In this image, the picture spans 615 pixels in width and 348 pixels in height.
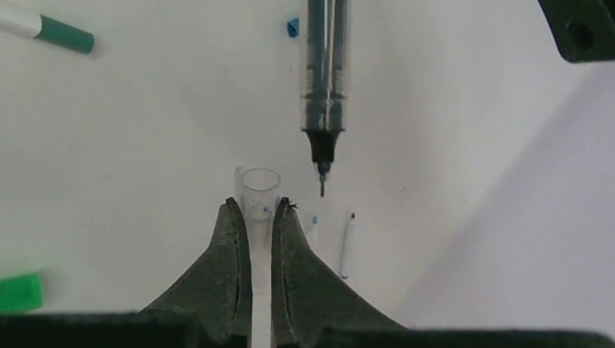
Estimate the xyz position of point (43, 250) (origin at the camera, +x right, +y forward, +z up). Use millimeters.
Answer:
(-171, 316, -50)

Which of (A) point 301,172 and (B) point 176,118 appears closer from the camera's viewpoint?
(B) point 176,118

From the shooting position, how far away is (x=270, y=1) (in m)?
0.36

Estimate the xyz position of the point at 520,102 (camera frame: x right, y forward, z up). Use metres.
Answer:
(0.285, 0.705, 0.097)

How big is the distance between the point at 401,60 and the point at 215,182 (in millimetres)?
219

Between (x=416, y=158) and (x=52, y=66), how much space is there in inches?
16.19

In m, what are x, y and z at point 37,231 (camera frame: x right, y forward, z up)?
(-0.171, 0.308, -0.037)

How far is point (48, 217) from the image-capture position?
1.015ft

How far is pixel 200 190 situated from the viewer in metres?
0.39

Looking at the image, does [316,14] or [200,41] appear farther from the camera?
[200,41]

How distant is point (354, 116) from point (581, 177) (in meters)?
0.45

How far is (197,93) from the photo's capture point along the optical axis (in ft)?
1.14

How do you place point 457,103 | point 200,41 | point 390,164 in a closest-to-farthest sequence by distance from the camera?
1. point 200,41
2. point 390,164
3. point 457,103

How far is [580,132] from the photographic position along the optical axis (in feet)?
2.62

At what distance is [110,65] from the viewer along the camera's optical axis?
295 millimetres

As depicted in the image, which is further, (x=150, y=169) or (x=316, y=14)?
(x=150, y=169)

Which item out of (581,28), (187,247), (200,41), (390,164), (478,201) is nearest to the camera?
(581,28)

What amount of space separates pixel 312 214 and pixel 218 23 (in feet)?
0.73

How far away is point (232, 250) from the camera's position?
0.348ft

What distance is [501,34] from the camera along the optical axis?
1.954ft

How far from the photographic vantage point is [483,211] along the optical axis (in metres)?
0.76

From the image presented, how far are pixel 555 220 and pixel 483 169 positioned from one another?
0.409ft

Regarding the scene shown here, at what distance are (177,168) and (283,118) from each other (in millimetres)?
99
